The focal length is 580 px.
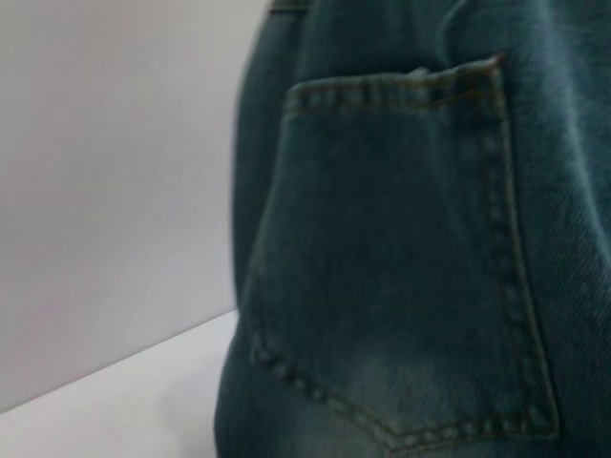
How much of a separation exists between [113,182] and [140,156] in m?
0.026

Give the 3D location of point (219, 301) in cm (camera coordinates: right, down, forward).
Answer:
(-6.4, 5.6, 46.1)

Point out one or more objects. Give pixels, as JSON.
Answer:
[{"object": "stitched pocket", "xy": [401, 259]}]

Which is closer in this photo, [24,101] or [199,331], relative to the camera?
[24,101]

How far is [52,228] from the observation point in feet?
1.103

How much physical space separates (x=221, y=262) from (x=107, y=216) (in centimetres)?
11.4

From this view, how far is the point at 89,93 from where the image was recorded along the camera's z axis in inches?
13.29

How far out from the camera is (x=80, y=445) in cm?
31.3

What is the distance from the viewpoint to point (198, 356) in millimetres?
408

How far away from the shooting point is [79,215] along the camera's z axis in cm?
34.8

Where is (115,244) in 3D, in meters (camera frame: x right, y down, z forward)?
(-0.117, 0.009, 0.372)

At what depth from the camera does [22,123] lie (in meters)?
0.311

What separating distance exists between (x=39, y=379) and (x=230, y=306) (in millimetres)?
162

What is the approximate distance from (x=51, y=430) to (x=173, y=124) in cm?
20.0

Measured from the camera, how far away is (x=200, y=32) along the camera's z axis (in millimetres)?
392

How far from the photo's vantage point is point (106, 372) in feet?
1.258
